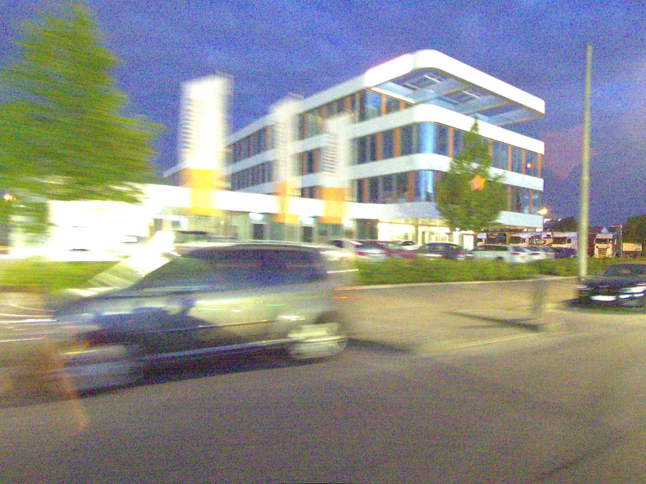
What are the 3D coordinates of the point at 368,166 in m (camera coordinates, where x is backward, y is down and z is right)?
(-33.70, -6.15, 3.87)

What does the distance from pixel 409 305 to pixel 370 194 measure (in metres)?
24.2

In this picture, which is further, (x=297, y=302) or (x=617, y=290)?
(x=617, y=290)

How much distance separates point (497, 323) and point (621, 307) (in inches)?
201

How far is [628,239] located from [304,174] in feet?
151

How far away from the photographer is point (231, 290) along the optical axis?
4.86m

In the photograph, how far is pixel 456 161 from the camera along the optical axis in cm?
2510

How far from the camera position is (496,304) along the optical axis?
11945 millimetres

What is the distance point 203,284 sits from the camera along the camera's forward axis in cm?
616

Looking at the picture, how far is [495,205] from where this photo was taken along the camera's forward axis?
23563 millimetres

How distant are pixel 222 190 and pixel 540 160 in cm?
3765

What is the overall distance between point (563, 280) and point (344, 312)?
66.0 feet

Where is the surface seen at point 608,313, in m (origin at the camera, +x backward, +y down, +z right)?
(-11.24, 1.95, 8.06)

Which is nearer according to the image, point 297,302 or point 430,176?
point 297,302

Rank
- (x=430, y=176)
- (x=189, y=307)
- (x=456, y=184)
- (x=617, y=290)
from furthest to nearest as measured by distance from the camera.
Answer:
(x=430, y=176), (x=456, y=184), (x=617, y=290), (x=189, y=307)

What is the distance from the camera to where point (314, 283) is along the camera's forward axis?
5.47m

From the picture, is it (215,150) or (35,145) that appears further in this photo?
(35,145)

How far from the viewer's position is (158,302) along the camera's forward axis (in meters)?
4.44

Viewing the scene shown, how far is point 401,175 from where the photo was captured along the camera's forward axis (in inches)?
1238

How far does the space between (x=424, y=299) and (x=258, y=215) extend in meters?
18.4

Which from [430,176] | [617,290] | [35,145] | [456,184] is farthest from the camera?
[430,176]

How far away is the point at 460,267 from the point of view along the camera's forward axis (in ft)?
57.6

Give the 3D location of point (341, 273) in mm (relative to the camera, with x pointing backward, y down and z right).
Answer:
(-5856, 446, 268)
